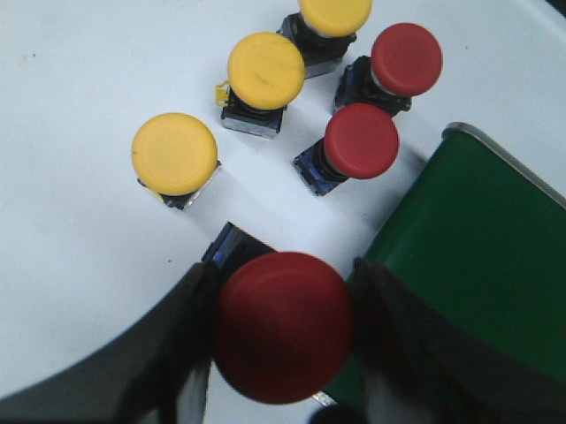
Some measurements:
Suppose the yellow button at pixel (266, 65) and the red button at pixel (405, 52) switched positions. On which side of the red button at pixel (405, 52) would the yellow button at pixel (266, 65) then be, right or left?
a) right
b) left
a)
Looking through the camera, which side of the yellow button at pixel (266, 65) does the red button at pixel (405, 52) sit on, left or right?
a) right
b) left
a)
